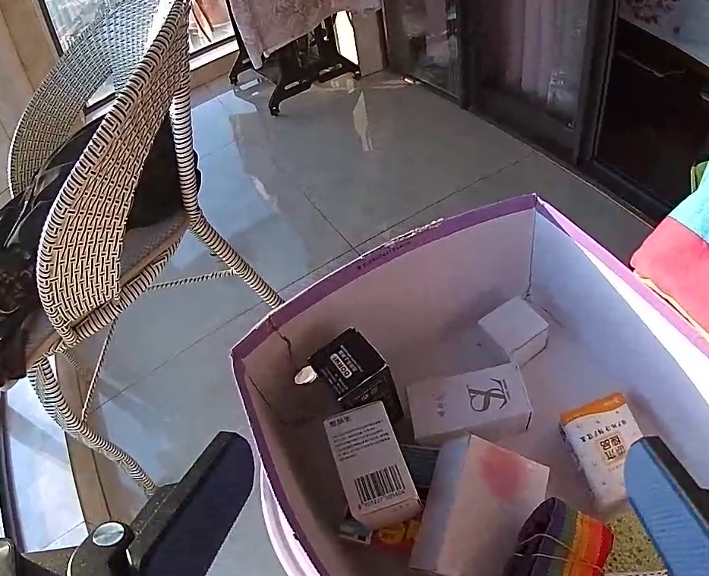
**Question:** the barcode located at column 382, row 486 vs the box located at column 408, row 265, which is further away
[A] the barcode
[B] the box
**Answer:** B

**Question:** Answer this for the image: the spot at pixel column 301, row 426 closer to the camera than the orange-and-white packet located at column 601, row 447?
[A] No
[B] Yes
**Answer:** A

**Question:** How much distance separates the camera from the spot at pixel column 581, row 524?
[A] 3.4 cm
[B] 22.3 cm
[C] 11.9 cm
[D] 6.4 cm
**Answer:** B

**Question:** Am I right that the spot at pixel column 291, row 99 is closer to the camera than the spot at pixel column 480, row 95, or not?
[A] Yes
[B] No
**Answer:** B

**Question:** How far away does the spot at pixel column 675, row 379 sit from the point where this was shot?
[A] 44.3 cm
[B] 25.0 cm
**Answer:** B

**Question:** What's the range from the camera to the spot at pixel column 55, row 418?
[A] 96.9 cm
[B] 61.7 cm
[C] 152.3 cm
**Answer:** B

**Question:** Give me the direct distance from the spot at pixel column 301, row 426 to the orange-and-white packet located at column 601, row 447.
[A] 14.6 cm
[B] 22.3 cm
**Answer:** B

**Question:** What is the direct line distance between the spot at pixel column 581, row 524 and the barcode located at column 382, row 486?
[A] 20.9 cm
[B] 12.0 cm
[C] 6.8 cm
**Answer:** B

